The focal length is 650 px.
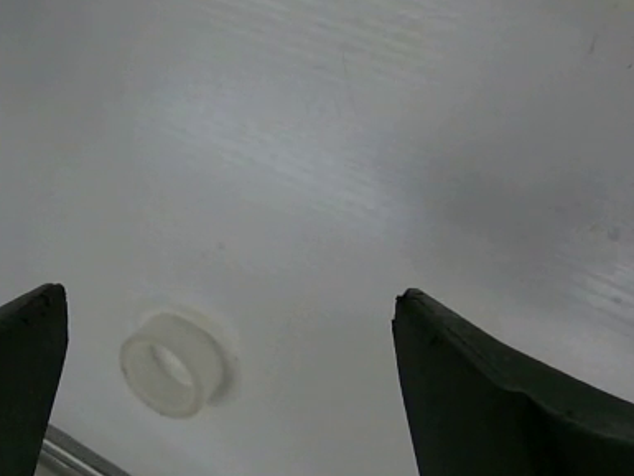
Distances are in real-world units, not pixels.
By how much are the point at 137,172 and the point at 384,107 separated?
122 millimetres

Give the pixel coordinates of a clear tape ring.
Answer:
[173, 363]

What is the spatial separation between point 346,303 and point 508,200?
82mm

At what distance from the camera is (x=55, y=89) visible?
28.7 cm

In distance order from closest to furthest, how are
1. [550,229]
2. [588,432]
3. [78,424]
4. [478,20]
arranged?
1. [588,432]
2. [478,20]
3. [550,229]
4. [78,424]

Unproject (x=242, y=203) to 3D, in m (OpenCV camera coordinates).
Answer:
(-0.032, -0.015, 0.275)

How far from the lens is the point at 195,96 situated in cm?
26.0

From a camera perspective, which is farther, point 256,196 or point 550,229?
point 256,196

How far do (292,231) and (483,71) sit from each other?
10.0 centimetres

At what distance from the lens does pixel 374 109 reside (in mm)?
234

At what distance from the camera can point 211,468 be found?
0.365m

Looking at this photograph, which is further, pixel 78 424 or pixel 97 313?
pixel 78 424

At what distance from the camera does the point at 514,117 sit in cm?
21.8

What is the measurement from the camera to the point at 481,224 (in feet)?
0.783

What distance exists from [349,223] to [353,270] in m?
0.022

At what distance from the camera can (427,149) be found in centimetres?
23.3

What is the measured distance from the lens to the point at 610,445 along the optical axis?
0.065m

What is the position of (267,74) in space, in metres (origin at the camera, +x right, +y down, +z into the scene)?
(-0.019, -0.062, 0.244)
